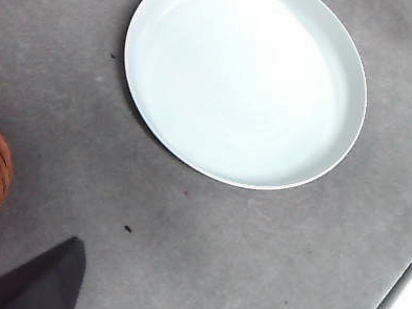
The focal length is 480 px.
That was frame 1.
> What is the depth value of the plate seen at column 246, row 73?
36.5 centimetres
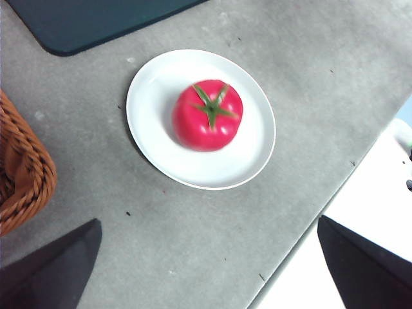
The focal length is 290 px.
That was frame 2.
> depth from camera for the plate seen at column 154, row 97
35.4 centimetres
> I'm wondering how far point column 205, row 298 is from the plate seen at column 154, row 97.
23.1 centimetres
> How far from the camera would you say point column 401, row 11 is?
64.7 centimetres
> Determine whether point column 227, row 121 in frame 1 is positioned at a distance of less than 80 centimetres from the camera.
yep
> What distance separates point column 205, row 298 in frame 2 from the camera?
29.5 centimetres
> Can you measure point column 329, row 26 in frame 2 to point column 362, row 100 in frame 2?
15.4 centimetres
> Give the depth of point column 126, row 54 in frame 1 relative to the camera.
33.3 centimetres
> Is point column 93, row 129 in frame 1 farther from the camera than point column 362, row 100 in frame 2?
nope
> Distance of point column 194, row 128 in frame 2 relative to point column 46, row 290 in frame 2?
23.0 centimetres
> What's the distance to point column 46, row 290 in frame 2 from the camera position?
8.8 centimetres
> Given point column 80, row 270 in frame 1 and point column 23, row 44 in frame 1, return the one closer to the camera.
point column 80, row 270 in frame 1
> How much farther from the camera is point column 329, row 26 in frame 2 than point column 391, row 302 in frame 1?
19.8 centimetres
